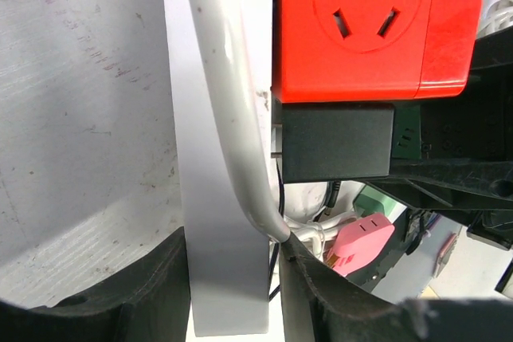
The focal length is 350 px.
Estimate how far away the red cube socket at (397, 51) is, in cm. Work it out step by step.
Actual size ≈ 5.8 cm
Edges: (276, 51), (471, 51)
Size in the image = 471 − 276 = 195 px
Depth = focal length × actual size ÷ size in the image = 350 × 5.8 ÷ 195 = 10.4 cm
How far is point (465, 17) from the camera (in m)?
0.10
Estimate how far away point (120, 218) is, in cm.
16.4
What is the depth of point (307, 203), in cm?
28.5
